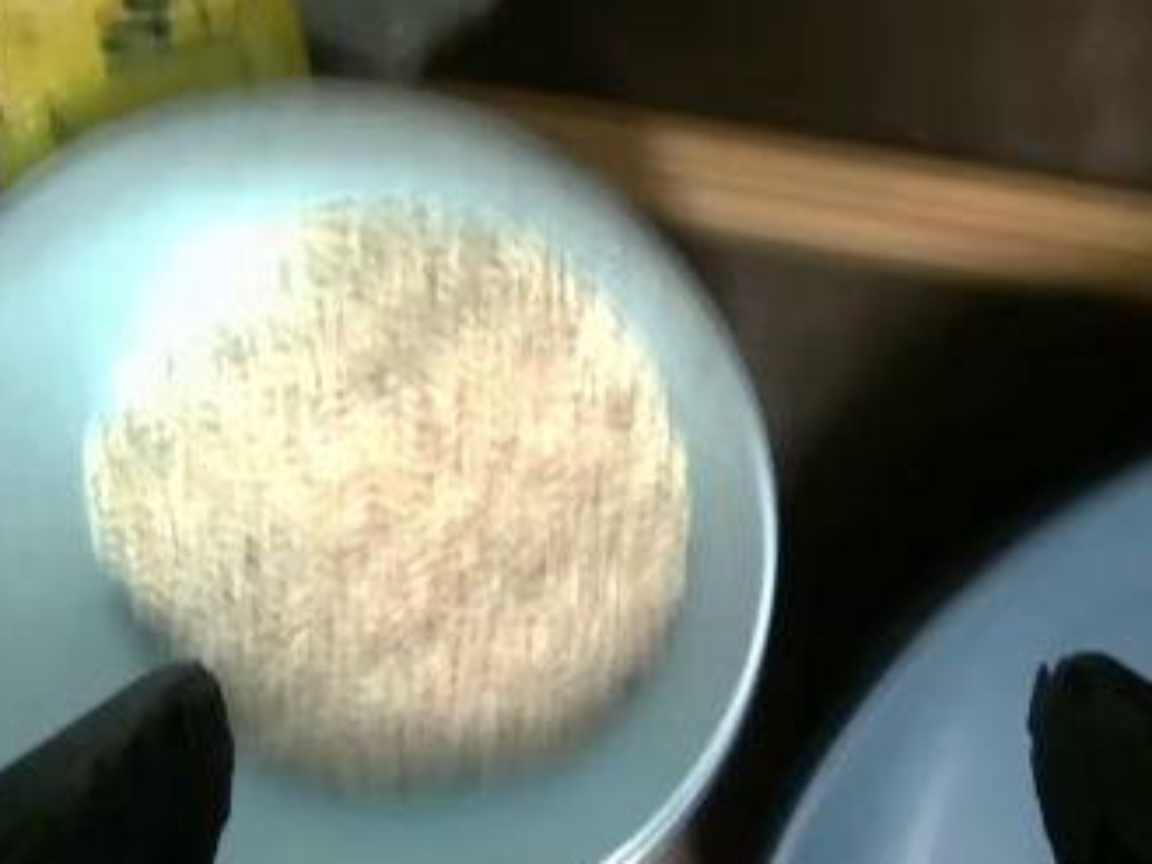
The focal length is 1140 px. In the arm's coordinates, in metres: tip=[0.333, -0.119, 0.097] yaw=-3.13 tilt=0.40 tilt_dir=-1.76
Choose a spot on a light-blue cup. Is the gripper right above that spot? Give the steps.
Light-blue cup: pixel (8, 641)
Spot straight below the gripper: (582, 494)
Error right in the picture ≈ -0.085 m
Error up in the picture ≈ -0.020 m
Picture right, in the arm's axes = (cos(yaw), sin(yaw)) = (cos(-3.13), sin(-3.13)) = (-1.000, -0.012)
Picture up, in the arm's axes = (-sin(yaw), cos(yaw)) = (0.012, -1.000)
Move = error right · picture right + error up · picture up = -0.085 · (-1.000, -0.012) + (-0.020) · (0.012, -1.000) = (0.085, 0.021) m
New position = tip + move = (0.333, -0.119) + (0.085, 0.021) = (0.418, -0.098) m
Distance to move = √(0.085² + 0.021²) = 0.088 m
Lined up (within 0.02 m)? 0.088 ≥ 0.02, so no
